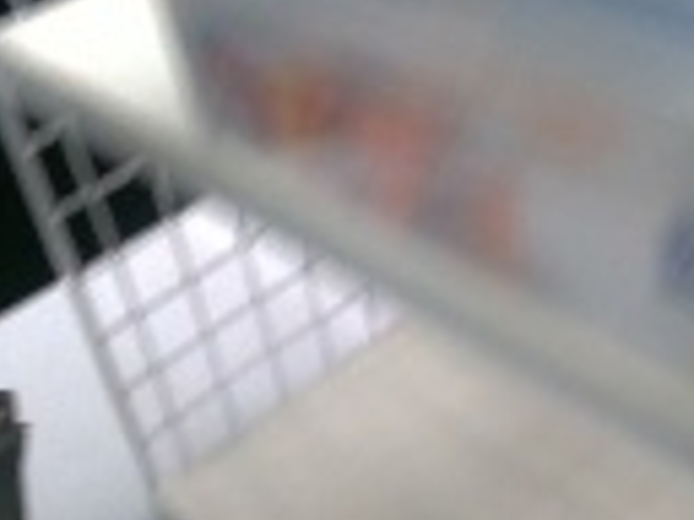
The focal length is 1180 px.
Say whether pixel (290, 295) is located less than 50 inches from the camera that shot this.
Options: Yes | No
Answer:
Yes
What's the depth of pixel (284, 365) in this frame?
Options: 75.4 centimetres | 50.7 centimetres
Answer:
50.7 centimetres
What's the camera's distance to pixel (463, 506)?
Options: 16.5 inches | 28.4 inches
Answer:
16.5 inches
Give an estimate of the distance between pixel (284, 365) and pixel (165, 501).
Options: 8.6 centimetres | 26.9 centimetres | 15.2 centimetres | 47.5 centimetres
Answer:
8.6 centimetres
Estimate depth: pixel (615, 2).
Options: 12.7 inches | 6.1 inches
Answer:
6.1 inches
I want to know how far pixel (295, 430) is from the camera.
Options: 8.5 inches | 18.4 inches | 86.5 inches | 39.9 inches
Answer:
18.4 inches
